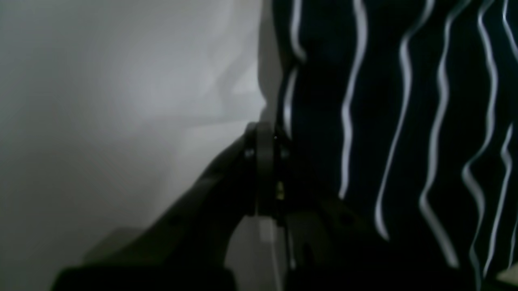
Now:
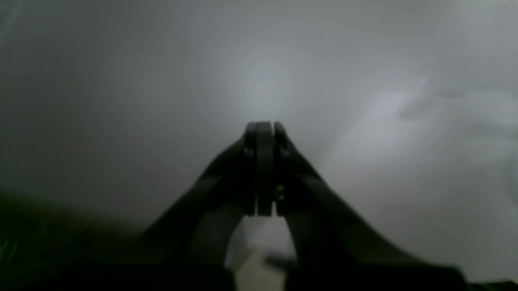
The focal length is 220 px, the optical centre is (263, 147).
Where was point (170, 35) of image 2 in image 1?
out of view
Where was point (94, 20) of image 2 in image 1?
out of view
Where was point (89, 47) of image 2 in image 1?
out of view
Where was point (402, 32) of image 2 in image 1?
out of view
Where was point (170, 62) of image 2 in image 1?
out of view
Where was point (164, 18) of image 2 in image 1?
out of view
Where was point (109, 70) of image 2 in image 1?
out of view
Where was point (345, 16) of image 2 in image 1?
out of view
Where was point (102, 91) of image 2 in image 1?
out of view
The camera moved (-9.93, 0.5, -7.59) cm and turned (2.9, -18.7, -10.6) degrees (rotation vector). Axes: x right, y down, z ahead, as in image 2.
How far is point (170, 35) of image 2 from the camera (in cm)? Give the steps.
Same point in image 1: out of view, so can't triangulate
Depth ~ 23.9 cm
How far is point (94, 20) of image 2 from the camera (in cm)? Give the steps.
Same point in image 1: out of view, so can't triangulate
Depth ~ 26.6 cm
